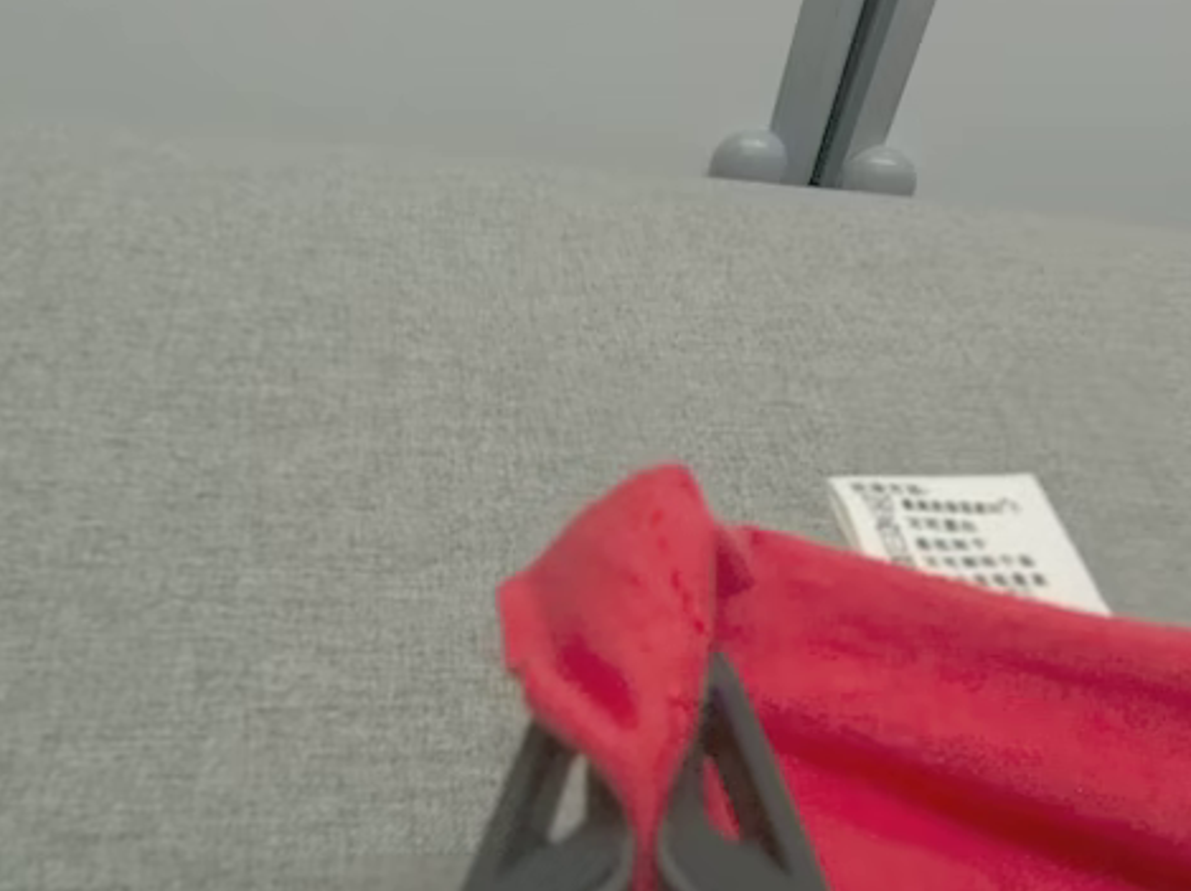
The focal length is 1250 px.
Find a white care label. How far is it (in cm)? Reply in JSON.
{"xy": [968, 536], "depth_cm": 23.7}
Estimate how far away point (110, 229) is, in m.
0.279
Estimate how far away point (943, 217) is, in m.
0.353
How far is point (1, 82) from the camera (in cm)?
58.6
